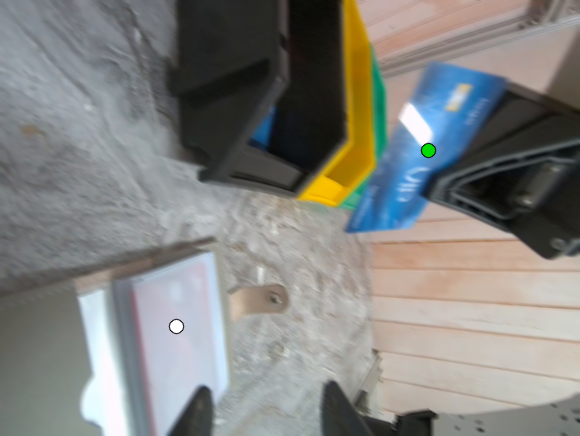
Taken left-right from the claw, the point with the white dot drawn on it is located 48 mm to the left.
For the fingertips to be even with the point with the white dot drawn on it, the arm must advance 61 mm.
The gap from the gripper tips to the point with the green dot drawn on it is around 134 mm.
